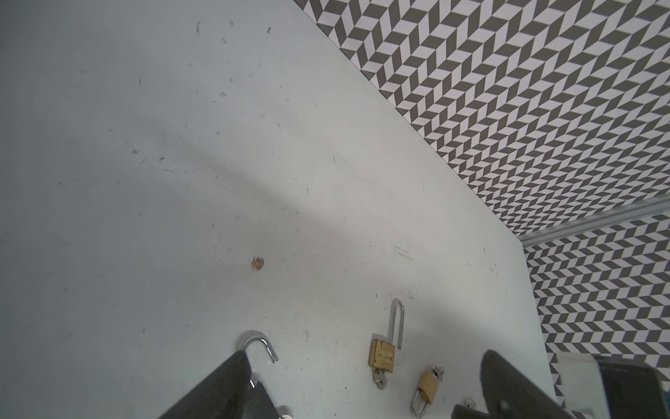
In terms of distance to the camera, which is greater: point (341, 126) or point (620, 90)?
=> point (620, 90)
Depth of point (137, 396) from the viewer? Measure in cm. No need to be exact. Just the number.
=> 14
depth from camera for point (391, 39)
Measure in cm. No need to be exact. Just the number.
=> 41
What's the distance to point (400, 255) from the camera position? Measure in cm. No need to be exact. Just the number.
=> 34
Estimate depth: point (403, 32). Measure in cm. No need to be exact. Just the number.
=> 40
